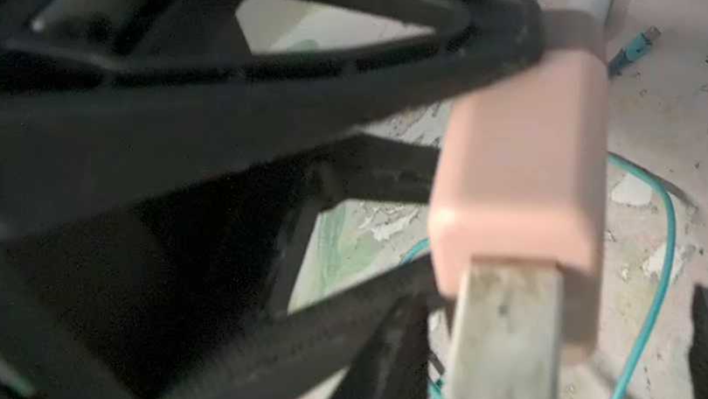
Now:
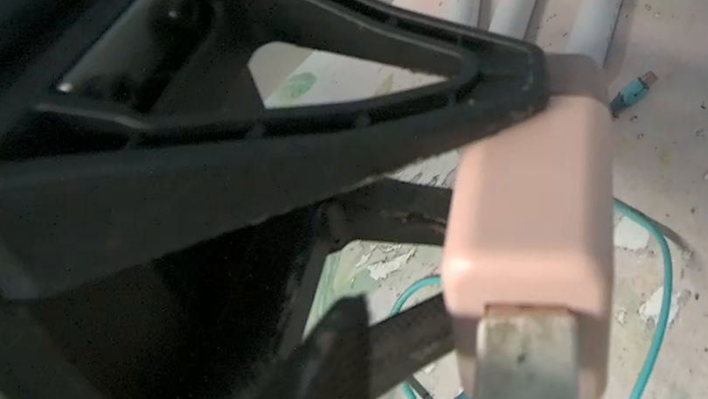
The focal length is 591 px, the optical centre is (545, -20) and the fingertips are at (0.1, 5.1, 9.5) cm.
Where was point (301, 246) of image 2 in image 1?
[291, 203]
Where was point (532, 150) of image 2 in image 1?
[524, 104]
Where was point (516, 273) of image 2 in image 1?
[503, 226]
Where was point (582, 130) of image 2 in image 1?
[577, 84]
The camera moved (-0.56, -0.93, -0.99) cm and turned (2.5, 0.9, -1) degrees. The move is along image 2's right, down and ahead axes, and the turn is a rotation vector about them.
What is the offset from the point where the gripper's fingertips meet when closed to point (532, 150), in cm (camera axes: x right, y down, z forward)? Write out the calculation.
Match in image 1: (524, 104)
Lens distortion: small, but non-square pixels can throw off triangulation
Depth ≈ 10.3 cm
Right of the camera ≈ -0.2 cm
Down from the camera ≈ 2.8 cm
From the fingertips = (right, down, depth) - fingertips = (-0.2, 2.8, 10.3) - (0.1, 5.1, 9.5) = (-0.3, -2.3, 0.8) cm
Between the fingers? no
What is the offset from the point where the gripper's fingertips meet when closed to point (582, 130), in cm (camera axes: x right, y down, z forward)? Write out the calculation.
Match in image 1: (577, 84)
Lens distortion: small, but non-square pixels can throw off triangulation
Depth ≈ 10.5 cm
Right of the camera ≈ 0.7 cm
Down from the camera ≈ 2.5 cm
From the fingertips = (right, down, depth) - fingertips = (0.7, 2.5, 10.5) - (0.1, 5.1, 9.5) = (0.6, -2.6, 1.0) cm
Between the fingers? no
